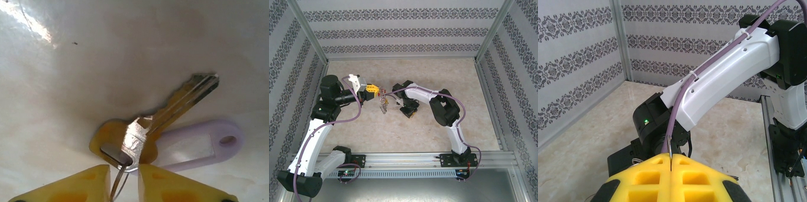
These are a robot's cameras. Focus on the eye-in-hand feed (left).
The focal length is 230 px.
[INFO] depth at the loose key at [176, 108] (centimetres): 7.9
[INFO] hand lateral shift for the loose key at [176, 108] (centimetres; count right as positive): 1.8
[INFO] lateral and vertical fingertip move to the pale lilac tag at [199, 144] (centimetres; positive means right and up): 3.0, 1.2
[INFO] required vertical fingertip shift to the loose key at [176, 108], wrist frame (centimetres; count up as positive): 3.1
